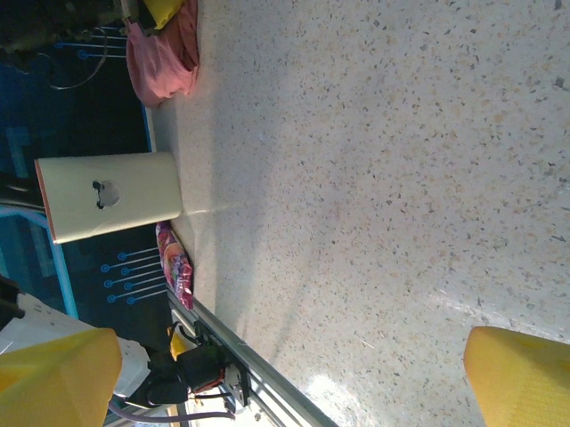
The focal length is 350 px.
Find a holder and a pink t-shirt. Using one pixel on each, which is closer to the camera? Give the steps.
Holder: pixel (109, 192), depth ≈ 54.7 cm
Pink t-shirt: pixel (160, 54), depth ≈ 44.3 cm
Depths: 44.3 < 54.7
Closer: pink t-shirt
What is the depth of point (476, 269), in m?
0.192
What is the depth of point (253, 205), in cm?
39.6
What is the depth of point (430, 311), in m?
0.223
